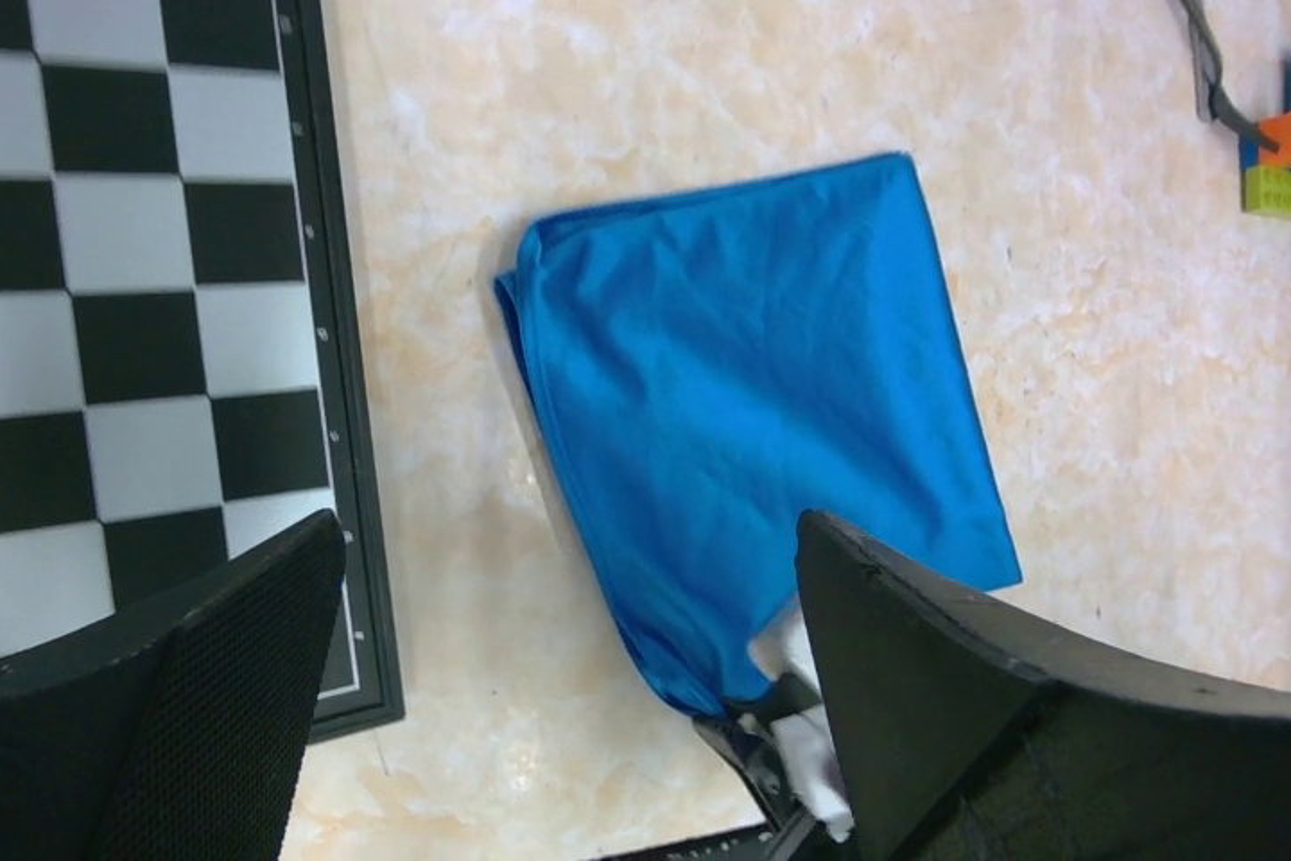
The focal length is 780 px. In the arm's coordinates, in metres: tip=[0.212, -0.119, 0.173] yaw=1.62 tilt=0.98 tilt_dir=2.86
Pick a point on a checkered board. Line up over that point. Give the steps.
Checkered board: pixel (69, 426)
Going straight down, the gripper lands at: (383, 496)
Offset right in the image ≈ -0.101 m
Offset up in the image ≈ 0.024 m
Image right, in the arm's axes = (cos(yaw), sin(yaw)) = (cos(1.62), sin(1.62)) = (-0.049, 0.999)
Image up, in the arm's axes = (-sin(yaw), cos(yaw)) = (-0.999, -0.049)
Move = offset right * image right + offset up * image up = -0.101 * (-0.049, 0.999) + 0.024 * (-0.999, -0.049) = (-0.019, -0.102) m
Goal = tip + move = (0.212, -0.119) + (-0.019, -0.102) = (0.193, -0.221) m
Distance to move = sqrt((-0.019)^2 + (-0.102)^2) = 0.104 m
Lined up before the move (within 0.02 m)? 0.104 >= 0.02, so no
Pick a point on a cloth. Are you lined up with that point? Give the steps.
Cloth: pixel (734, 339)
Going straight down, the gripper lands at: (383, 496)
Offset right in the image ≈ 0.164 m
Offset up in the image ≈ 0.071 m
Image right, in the arm's axes = (cos(yaw), sin(yaw)) = (cos(1.62), sin(1.62)) = (-0.049, 0.999)
Image up, in the arm's axes = (-sin(yaw), cos(yaw)) = (-0.999, -0.049)
Move = offset right * image right + offset up * image up = 0.164 * (-0.049, 0.999) + 0.071 * (-0.999, -0.049) = (-0.079, 0.160) m
Goal = tip + move = (0.212, -0.119) + (-0.079, 0.160) = (0.133, 0.041) m
Distance to move = sqrt((-0.079)^2 + 0.160^2) = 0.178 m
Lined up (within 0.02 m)? 0.178 >= 0.02, so no
